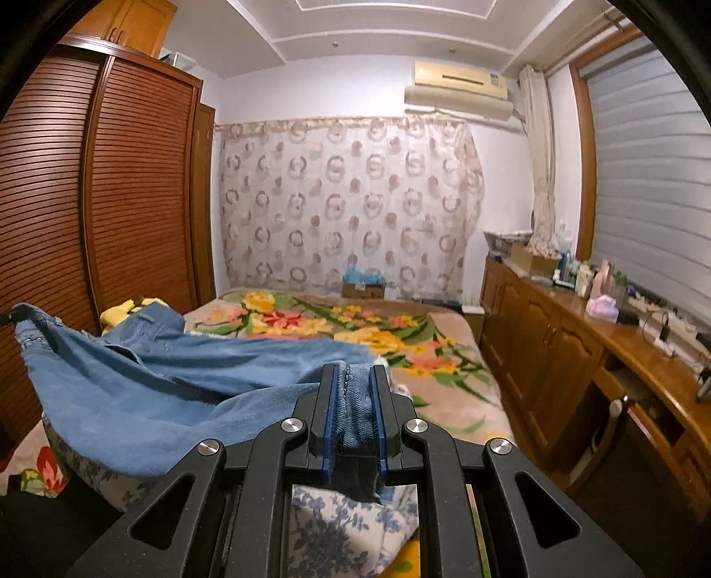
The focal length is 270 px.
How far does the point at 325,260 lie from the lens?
2197 millimetres

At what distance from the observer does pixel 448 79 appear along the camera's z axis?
1378 mm

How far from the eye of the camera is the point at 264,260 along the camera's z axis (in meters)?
2.256

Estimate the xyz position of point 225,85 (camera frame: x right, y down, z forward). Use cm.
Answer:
(-118.7, -204.0, 173.5)

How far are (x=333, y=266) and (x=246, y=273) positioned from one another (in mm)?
796

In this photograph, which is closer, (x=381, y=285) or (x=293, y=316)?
(x=293, y=316)

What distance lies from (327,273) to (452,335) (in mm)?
1237

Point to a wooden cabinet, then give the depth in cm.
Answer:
(578, 347), 81.9 cm

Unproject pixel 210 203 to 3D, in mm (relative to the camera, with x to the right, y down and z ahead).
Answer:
(-1247, -885, 2063)

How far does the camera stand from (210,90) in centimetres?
163.9

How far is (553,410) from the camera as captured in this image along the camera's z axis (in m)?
0.903

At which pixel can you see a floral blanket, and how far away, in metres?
(356, 329), 1.331 metres

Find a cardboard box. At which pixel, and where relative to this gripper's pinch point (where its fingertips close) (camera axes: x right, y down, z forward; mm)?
(362, 287), offset (73, -160, 1881)

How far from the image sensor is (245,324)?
128.3cm

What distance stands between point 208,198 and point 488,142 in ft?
7.664

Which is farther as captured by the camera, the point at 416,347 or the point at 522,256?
the point at 522,256

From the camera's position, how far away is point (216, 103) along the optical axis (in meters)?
1.797

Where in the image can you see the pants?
(178, 378)

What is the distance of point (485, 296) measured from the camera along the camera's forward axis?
6.514 ft

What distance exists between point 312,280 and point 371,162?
1.065m

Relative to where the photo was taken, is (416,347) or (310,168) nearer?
(416,347)
